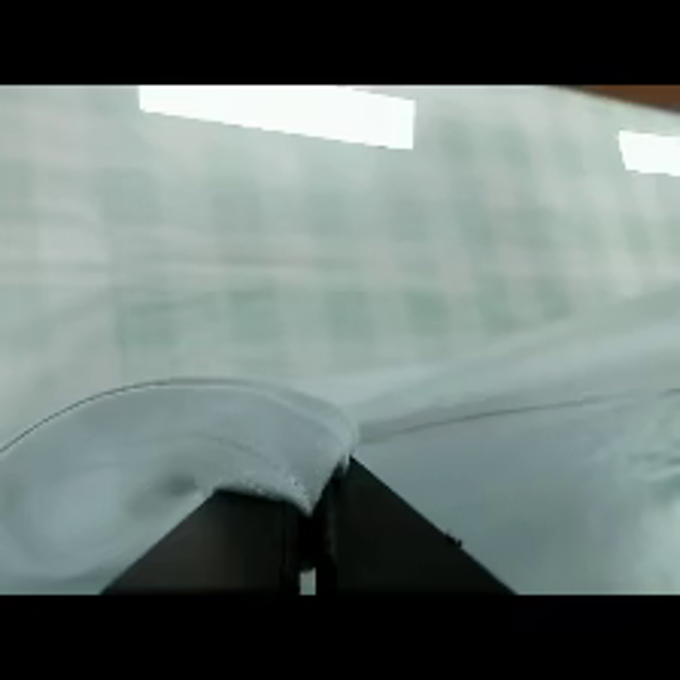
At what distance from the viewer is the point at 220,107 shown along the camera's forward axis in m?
0.530

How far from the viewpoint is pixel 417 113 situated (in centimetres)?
63.9

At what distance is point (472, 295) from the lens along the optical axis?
61.3 cm

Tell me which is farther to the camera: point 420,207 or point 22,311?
point 420,207

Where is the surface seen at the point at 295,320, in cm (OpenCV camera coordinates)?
(-1.5, -2.2, 51.2)

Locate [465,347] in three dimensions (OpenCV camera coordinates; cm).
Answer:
(12.1, -0.3, 59.2)

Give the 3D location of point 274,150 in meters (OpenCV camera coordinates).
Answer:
(-0.031, -0.151, 0.545)

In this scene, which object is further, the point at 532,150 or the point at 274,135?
the point at 532,150

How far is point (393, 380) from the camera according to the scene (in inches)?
21.36

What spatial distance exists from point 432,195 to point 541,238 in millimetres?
131

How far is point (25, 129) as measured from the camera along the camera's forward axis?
17.64 inches

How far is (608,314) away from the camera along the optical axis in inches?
27.71

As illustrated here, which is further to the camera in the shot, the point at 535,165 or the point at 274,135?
the point at 535,165

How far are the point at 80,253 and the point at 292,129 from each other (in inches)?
8.05

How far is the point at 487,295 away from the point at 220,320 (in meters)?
0.254

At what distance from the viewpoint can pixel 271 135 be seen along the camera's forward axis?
0.548 metres

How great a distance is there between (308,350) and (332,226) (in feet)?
0.347

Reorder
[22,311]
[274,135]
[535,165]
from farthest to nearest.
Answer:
[535,165], [274,135], [22,311]

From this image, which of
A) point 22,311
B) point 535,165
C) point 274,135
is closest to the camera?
point 22,311

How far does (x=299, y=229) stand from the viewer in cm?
53.6

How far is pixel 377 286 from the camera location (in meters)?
0.561

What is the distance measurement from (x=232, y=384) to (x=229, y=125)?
0.194 meters

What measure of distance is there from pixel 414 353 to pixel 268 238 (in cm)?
14.3
